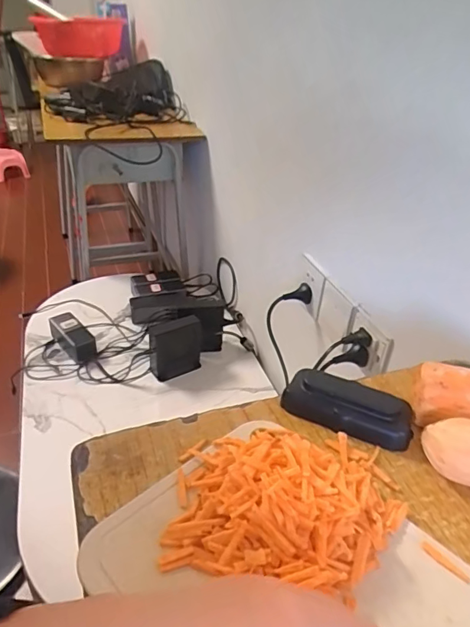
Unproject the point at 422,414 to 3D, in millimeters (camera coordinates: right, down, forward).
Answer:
(144, 78, 359)

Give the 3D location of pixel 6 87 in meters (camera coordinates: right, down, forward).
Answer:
(-0.426, -0.422, 0.872)

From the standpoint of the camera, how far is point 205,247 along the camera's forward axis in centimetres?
111.5

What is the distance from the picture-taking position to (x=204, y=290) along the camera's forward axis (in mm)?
1025

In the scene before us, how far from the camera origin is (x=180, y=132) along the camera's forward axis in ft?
2.426

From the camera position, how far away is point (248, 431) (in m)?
0.359

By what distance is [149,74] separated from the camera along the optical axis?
646 millimetres

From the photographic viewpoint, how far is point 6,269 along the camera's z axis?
1209 millimetres

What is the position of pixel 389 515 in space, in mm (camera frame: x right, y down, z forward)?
(100, 130, 303)

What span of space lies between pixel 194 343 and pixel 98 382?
0.183 meters

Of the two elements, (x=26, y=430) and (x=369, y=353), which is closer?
(x=369, y=353)

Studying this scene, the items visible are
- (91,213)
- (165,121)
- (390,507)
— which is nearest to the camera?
(390,507)

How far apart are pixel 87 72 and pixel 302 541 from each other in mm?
613

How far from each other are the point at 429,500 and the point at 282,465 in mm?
112

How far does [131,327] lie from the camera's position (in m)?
0.942

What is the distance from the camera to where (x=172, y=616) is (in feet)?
0.668

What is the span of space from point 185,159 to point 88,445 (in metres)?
0.673

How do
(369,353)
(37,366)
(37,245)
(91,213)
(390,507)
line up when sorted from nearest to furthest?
(390,507), (369,353), (37,366), (91,213), (37,245)

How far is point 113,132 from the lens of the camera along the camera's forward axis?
0.709 meters

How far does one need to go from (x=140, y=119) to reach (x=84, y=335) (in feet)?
1.256

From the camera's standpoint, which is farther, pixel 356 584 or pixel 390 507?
pixel 390 507

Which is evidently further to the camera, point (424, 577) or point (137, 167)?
point (137, 167)

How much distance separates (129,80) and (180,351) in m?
0.441
